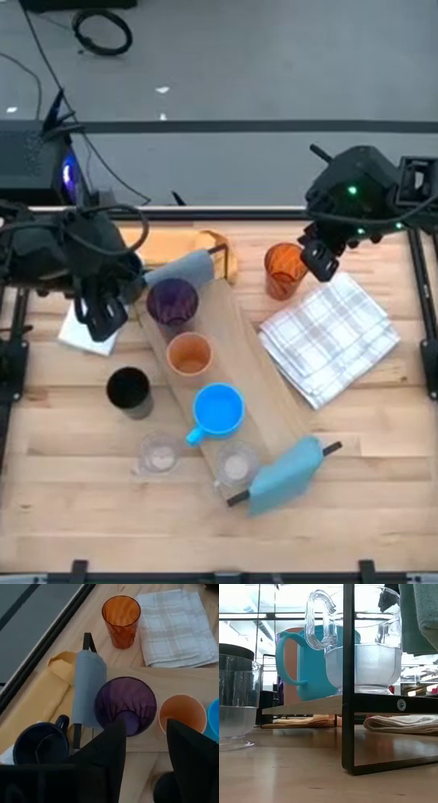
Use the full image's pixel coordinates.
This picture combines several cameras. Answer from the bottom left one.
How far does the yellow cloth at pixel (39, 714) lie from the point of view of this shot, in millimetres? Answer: 496 millimetres
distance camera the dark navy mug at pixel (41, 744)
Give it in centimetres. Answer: 47.1 centimetres
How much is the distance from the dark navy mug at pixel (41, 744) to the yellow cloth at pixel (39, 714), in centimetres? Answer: 7.1 centimetres
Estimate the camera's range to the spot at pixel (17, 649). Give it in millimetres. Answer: 1576 millimetres
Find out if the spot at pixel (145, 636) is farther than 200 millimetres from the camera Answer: yes
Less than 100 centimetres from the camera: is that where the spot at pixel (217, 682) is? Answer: yes
